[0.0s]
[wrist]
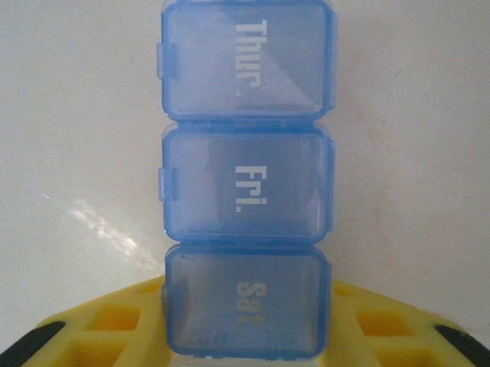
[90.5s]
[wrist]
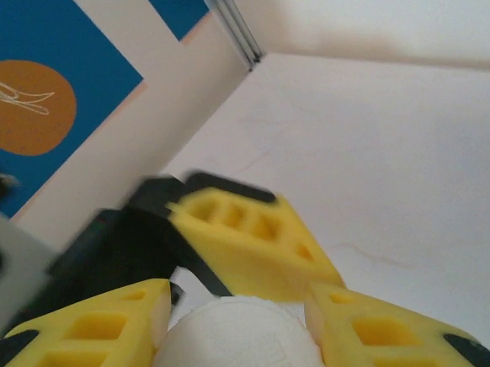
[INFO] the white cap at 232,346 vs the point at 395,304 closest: white cap at 232,346
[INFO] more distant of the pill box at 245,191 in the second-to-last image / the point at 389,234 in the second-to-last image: point at 389,234 in the second-to-last image
